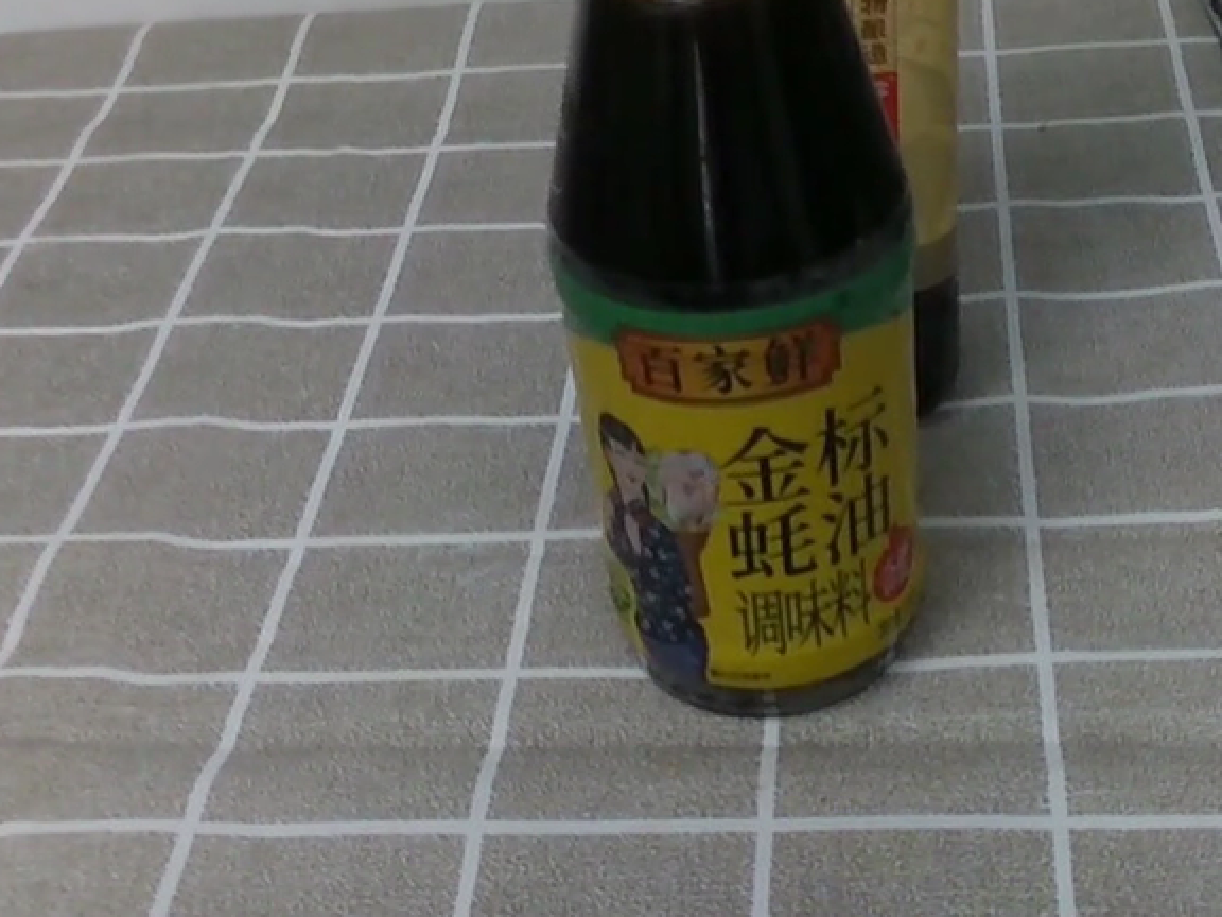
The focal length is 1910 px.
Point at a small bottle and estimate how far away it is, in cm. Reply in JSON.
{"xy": [732, 219], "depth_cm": 26.2}
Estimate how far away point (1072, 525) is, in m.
0.356
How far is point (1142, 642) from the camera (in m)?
0.331
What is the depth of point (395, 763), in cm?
31.9
